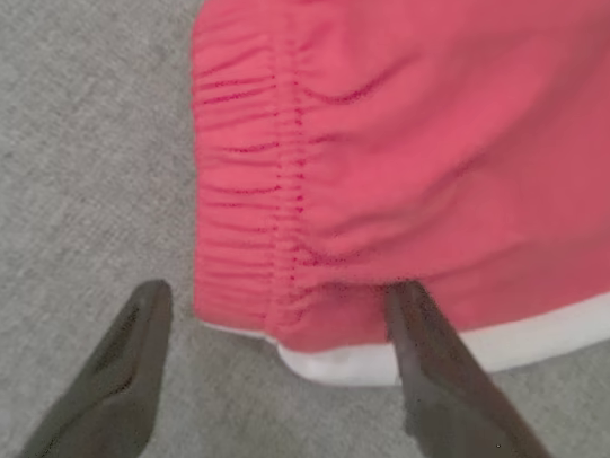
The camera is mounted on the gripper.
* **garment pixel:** (514, 76)
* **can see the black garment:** NO.
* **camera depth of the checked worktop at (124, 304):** Checked worktop not visible.
